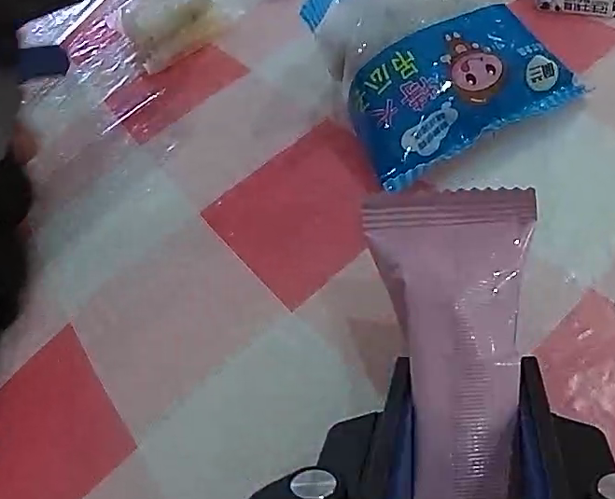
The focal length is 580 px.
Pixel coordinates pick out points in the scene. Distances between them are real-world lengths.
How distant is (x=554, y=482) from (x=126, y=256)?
0.154 metres

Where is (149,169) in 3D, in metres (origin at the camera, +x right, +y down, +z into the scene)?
(-0.061, -0.030, 0.214)

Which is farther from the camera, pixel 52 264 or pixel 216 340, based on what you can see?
pixel 52 264

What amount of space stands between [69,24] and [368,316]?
31.6cm

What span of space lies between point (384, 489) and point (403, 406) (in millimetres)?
24

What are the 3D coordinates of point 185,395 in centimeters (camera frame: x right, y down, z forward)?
(-3.4, 3.8, 15.0)

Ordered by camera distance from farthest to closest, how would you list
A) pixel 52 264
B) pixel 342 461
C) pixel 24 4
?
1. pixel 52 264
2. pixel 24 4
3. pixel 342 461

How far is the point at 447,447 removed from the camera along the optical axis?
102mm

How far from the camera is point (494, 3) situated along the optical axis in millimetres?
171

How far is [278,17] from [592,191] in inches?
6.95

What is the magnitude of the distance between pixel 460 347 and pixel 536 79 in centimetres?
10.1

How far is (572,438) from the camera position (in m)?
0.082

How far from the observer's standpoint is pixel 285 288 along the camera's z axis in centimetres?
16.1

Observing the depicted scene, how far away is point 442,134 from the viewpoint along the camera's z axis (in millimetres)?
160

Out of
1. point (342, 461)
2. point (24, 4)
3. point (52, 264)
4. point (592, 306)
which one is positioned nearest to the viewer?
point (342, 461)

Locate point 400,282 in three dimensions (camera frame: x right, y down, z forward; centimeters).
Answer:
(1.9, 0.7, 11.5)

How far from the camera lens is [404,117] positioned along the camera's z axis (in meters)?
0.161

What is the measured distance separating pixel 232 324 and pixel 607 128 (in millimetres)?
130

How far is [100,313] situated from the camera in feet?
0.579

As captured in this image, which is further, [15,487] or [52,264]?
[52,264]

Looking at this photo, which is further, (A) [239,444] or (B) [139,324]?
(B) [139,324]

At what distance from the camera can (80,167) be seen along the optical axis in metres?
0.230

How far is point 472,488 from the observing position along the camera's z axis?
9.9 cm
